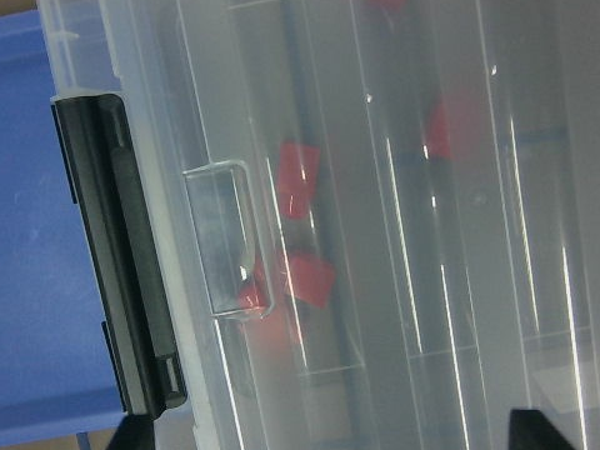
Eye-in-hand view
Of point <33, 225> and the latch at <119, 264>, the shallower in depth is the latch at <119, 264>.
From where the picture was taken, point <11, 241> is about 47.3 cm away.
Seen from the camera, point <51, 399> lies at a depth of 49.4 cm.
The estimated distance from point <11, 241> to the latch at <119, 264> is 22.4 cm.
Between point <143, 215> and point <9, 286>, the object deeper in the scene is point <9, 286>.
